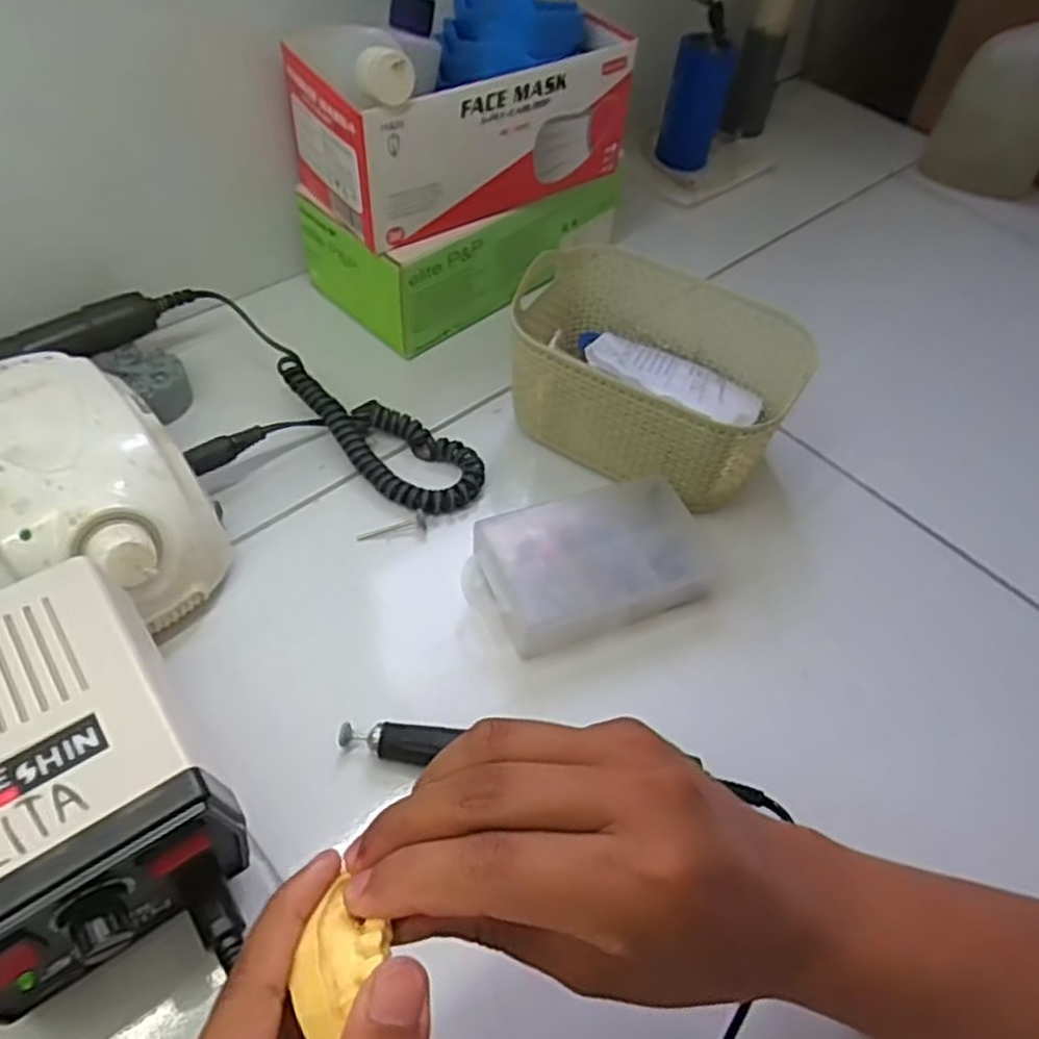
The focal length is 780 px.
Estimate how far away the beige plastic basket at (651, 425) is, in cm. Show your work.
Endpoints: (511, 303), (785, 418)
Actual size ≈ 18.3 cm
Size in the image = sqrt((785 - 511)^2 + (418 - 303)^2) = 297 px
Depth = focal length * actual size / size in the image = 780 * 18.3 / 297 = 48.1 cm
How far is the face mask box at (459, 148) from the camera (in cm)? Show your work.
Endpoints: (293, 134), (627, 121)
Actual size ≈ 21.8 cm
Size in the image = sqrt((627 - 293)^2 + (134 - 121)^2) = 334 px
Depth = focal length * actual size / size in the image = 780 * 21.8 / 334 = 50.9 cm
